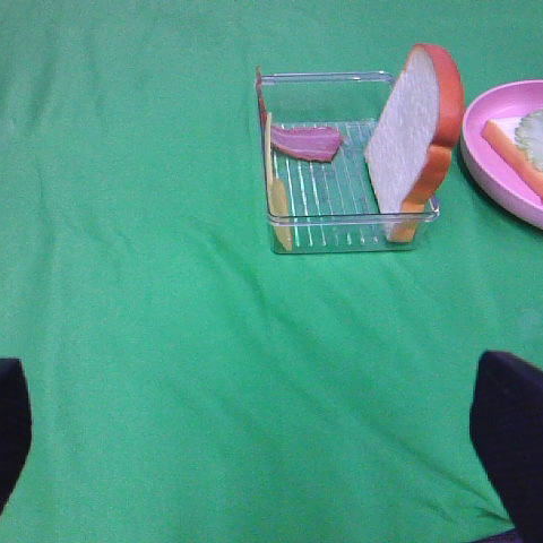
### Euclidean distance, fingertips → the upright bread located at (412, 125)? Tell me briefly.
352 millimeters from the fingertips.

